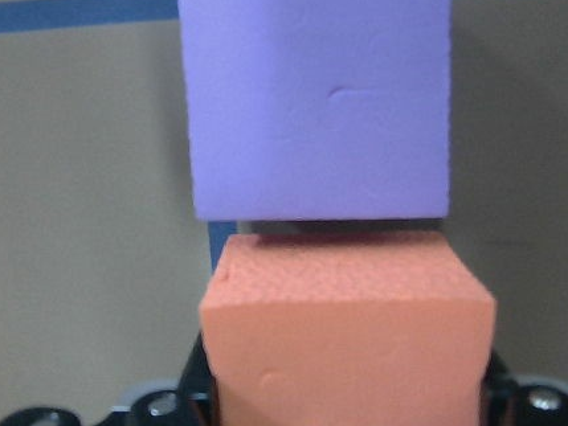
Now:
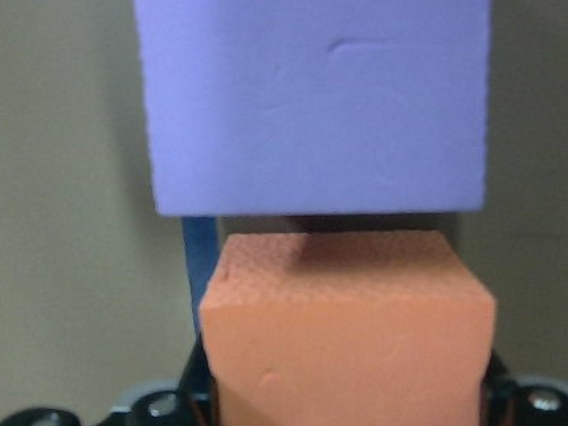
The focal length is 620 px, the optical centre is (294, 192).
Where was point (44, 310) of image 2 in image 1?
[90, 305]
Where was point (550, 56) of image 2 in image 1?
[515, 93]
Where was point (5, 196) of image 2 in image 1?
[61, 208]
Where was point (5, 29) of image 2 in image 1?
[66, 71]
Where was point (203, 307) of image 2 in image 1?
moved
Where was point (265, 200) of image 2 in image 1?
[280, 208]
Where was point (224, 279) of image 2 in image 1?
moved
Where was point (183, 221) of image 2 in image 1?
[210, 230]
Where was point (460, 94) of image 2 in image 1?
[428, 128]
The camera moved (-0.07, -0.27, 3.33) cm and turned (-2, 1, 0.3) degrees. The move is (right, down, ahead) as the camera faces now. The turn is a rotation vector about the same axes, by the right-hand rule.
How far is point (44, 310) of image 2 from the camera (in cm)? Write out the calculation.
Same point in image 1: (90, 305)
Lens distortion: small
Corrected for the turn = (90, 305) rotated by (2, -1, -0.3) degrees = (80, 284)
Disparity in x = 80 − 44 = 36 px
Pixels from centre = 80 − 294 = -214 px
Depth = (focal length × move right − pixels from centre × move ahead) / disparity = (620 × (-0.07) − (-214) × 3.33) / 36 = (-43.4 − (-712.62)) / 36 = 669.22 / 36 = 18.6 cm
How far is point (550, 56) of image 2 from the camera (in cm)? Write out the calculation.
Same point in image 1: (515, 93)
Lens distortion: small
Corrected for the turn = (515, 93) rotated by (2, -1, -0.3) degrees = (504, 70)
Disparity in x = 504 − 550 = -46 px
Pixels from centre = 504 − 294 = 210 px
Depth = (focal length × move right − pixels from centre × move ahead) / disparity = (620 × (-0.07) − 210 × 3.33) / (-46) = (-43.4 − 699.3) / (-46) = -742.7 / (-46) = 16.1 cm
